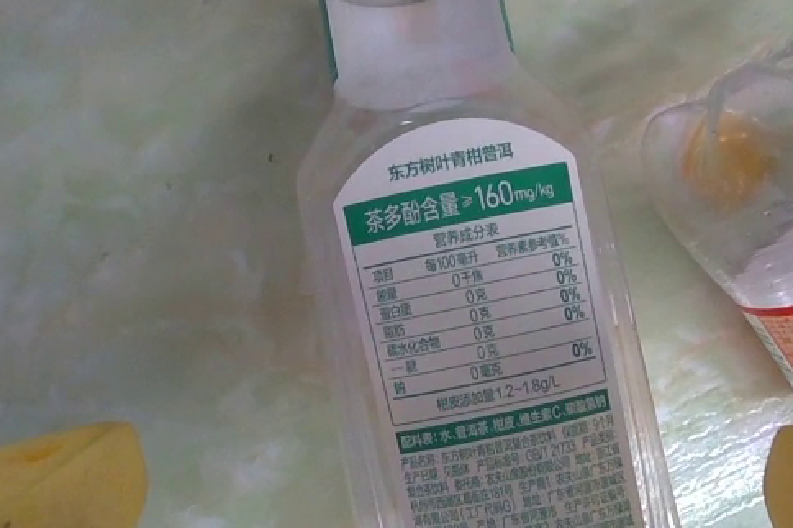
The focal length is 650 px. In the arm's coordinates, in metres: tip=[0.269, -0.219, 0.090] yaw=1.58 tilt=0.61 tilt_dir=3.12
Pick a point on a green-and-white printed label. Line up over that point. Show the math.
Green-and-white printed label: pixel (479, 317)
Where the gripper would land: (451, 400)
Gap right in the picture ≈ 0.004 m
Gap up in the picture ≈ 0.014 m
Picture right, in the arm's axes = (cos(yaw), sin(yaw)) = (cos(1.58), sin(1.58)) = (-0.009, 1.000)
Picture up, in the arm's axes = (-sin(yaw), cos(yaw)) = (-1.000, -0.009)
Move = gap right · picture right + gap up · picture up = 0.004 · (-0.009, 1.000) + 0.014 · (-1.000, -0.009) = (-0.014, 0.004) m
Target = tip + move = (0.269, -0.219) + (-0.014, 0.004) = (0.255, -0.215) m
Length of the move = √((-0.014)² + 0.004²) = 0.015 m
Lined up before the move (within 0.02 m)? 0.015 < 0.02, so yes
